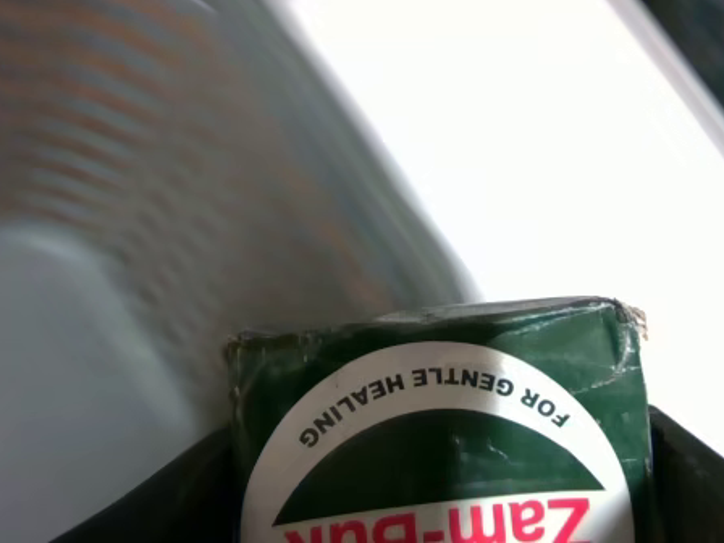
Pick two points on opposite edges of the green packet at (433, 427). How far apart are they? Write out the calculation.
True size ≈ 6.0 cm
Opposite edges: (232, 438), (647, 417)
Size in pixels = sqrt((647 - 232)^2 + (438 - 417)^2) = 416 px
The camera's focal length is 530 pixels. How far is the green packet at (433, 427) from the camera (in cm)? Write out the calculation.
Depth = focal length * true size / size in pixels = 530 * 6.0 / 416 = 7.6 cm
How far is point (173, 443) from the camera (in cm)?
35.9
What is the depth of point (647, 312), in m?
0.491
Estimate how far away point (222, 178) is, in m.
0.317
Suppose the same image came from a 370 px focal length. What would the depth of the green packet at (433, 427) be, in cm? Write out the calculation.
Depth = focal length * true size / size in pixels = 370 * 6.0 / 416 = 5.3 cm
